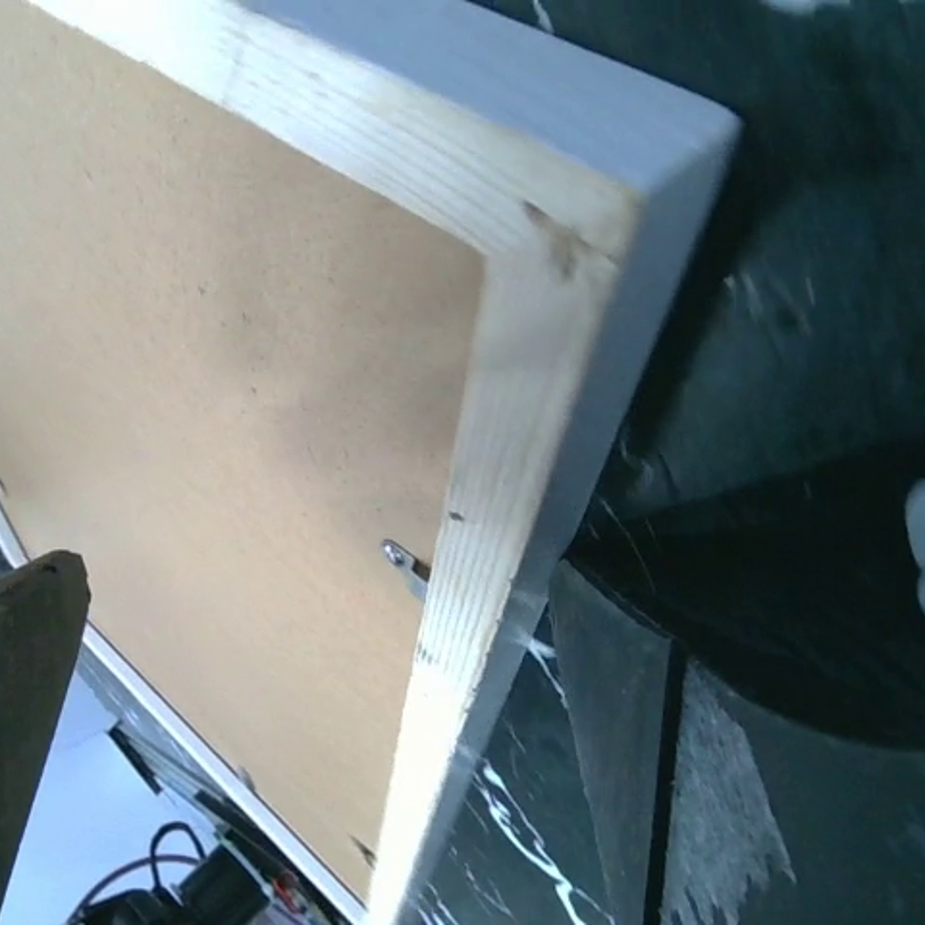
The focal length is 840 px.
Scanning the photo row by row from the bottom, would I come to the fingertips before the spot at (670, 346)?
yes
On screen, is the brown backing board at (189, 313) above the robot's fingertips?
yes
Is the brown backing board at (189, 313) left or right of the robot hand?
left
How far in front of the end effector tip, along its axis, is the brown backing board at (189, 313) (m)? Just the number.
0.065
